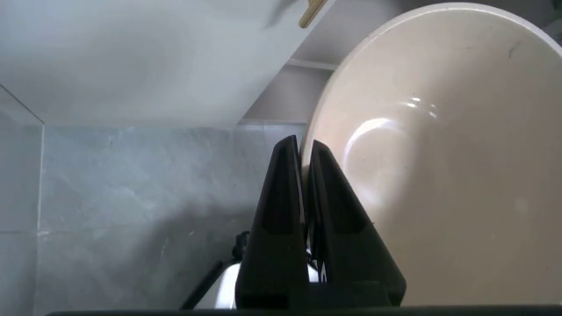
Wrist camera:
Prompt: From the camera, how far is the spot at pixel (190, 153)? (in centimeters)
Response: 76.3 centimeters from the camera.

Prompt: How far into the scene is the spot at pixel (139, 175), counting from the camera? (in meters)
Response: It's roughly 0.704 meters from the lens.

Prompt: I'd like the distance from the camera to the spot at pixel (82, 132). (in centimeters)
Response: Depth: 66.5 centimeters.

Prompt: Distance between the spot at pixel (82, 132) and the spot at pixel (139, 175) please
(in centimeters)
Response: Straight line: 16.1 centimeters.

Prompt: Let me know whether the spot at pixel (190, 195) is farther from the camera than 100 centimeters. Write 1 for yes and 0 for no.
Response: 0

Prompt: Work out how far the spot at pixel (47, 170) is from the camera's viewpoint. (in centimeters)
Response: 62.9 centimeters.

